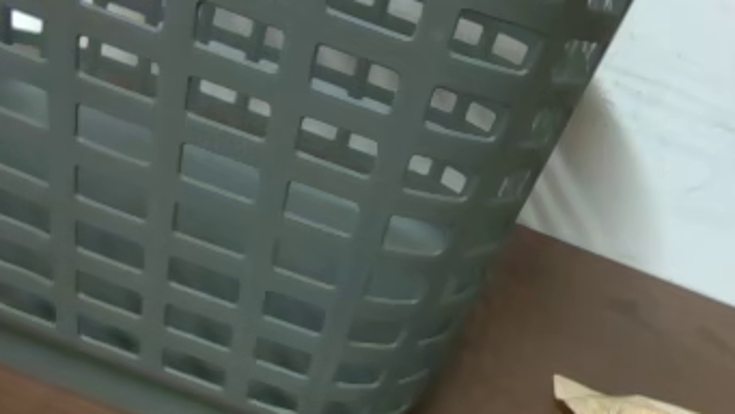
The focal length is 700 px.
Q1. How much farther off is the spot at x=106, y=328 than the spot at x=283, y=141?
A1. Depth difference is 7 centimeters.

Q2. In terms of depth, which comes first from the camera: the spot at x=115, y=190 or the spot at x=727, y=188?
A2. the spot at x=115, y=190

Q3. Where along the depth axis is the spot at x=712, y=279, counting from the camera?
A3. It's roughly 58 centimeters from the lens.

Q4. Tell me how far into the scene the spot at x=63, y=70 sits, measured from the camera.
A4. Its depth is about 23 centimeters.

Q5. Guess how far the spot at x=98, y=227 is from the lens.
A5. The spot at x=98, y=227 sits about 26 centimeters away.

